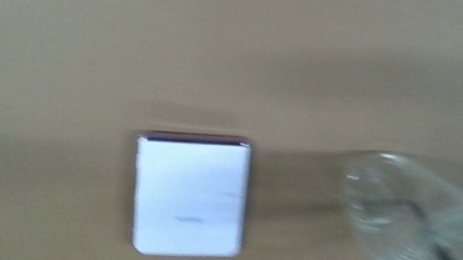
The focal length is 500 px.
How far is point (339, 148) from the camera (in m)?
0.367
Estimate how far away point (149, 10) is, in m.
0.339
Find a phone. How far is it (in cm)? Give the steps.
Position in the image: (192, 176)
Endpoints: (187, 255), (194, 134)
Span in the image = sqrt((194 - 187)^2 + (255 - 134)^2) = 121 px
Actual span ≈ 8.8 cm
Depth = focal length * actual span / span in the image = 500 * 8.8 / 121 = 36.4 cm
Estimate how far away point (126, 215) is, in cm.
36.8
